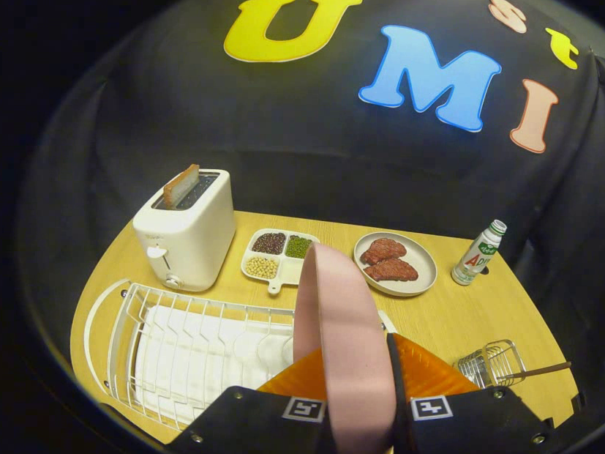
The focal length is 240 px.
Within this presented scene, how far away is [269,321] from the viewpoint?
367 millimetres

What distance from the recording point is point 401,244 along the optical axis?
573 mm

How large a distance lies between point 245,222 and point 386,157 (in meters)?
0.427

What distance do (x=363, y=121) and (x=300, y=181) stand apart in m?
0.251

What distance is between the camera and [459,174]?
0.591 meters

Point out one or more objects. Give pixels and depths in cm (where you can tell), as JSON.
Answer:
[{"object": "white wire dish rack", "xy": [182, 343]}, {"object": "pink plate", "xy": [344, 336], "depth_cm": 8.2}, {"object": "wooden table", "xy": [474, 315], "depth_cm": 39.0}, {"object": "white toaster", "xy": [186, 236], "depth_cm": 33.7}, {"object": "brown spoon handle", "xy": [543, 370]}, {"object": "small wire basket", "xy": [493, 362]}]

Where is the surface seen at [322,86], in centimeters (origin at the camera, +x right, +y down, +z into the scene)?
(2.0, -39.8, 50.2)

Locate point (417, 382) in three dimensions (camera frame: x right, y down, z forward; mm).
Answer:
(41, 72, 68)

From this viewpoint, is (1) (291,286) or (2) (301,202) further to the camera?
(2) (301,202)

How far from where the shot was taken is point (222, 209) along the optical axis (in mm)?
467

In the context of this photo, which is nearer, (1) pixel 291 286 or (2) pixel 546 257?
(1) pixel 291 286

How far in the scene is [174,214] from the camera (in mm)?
340

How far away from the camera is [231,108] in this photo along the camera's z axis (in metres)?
0.540

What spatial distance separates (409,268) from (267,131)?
52.7 cm

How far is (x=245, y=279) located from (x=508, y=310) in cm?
62.5

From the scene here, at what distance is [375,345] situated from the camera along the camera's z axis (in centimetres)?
8.0

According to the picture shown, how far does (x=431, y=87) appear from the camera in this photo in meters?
0.459

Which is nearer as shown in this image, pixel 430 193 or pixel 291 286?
pixel 291 286
